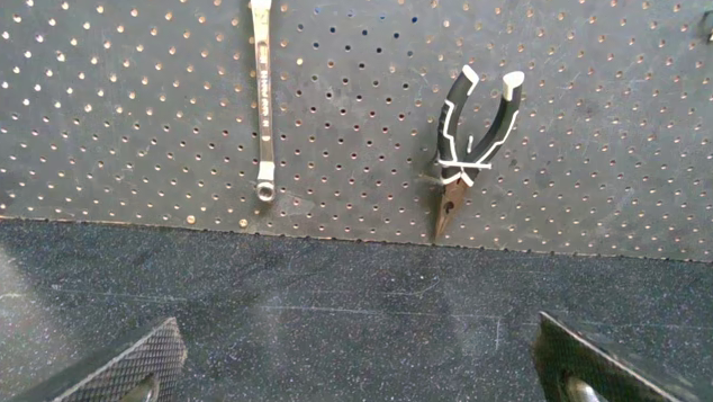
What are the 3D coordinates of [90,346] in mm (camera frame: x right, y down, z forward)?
(-183, 100, 244)

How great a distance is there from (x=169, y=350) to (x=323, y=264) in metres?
0.248

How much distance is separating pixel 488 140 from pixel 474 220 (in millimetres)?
100

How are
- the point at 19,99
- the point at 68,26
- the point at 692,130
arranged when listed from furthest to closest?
the point at 692,130, the point at 19,99, the point at 68,26

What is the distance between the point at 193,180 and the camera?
341mm

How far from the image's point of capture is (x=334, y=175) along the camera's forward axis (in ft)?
1.130

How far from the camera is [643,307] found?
0.333 metres

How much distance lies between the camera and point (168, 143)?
0.325 meters

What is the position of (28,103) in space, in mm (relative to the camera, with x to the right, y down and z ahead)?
(-281, -84, 305)

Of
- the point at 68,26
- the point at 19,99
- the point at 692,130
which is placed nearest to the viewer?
the point at 68,26

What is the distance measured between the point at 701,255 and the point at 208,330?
1.648 ft

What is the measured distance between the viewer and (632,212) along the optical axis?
1.226ft

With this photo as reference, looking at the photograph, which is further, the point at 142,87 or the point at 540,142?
the point at 540,142

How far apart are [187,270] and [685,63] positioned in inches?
18.15

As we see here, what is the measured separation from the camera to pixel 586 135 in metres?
0.336

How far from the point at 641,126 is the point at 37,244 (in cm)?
56.0

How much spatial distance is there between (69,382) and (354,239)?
1.033 ft

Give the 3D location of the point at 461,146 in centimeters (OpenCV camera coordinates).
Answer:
(9.6, -4.9, 33.6)

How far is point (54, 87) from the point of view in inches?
11.81

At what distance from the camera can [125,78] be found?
0.300 metres

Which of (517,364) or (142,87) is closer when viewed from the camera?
(517,364)

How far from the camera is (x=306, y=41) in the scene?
0.294 m

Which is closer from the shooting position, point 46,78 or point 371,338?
point 371,338
